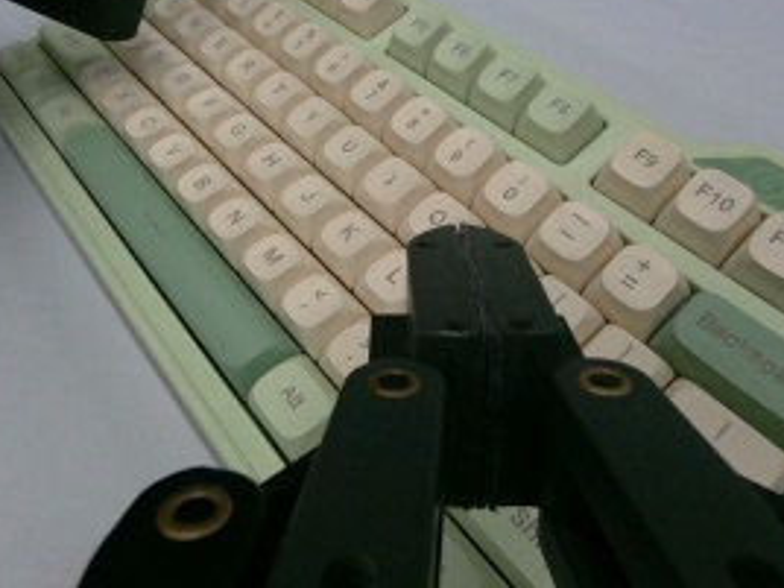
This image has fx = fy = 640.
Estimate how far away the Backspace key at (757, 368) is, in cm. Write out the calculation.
True size ≈ 1.7 cm
Edge pixels: (730, 406), (779, 340)
Size in pixels = √((779 − 730)² + (406 − 340)²) = 82 px
Depth = focal length × true size / size in pixels = 640 × 1.7 / 82 = 13.3 cm
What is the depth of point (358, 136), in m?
0.186
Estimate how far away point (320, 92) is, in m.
0.204
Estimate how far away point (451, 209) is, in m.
0.165
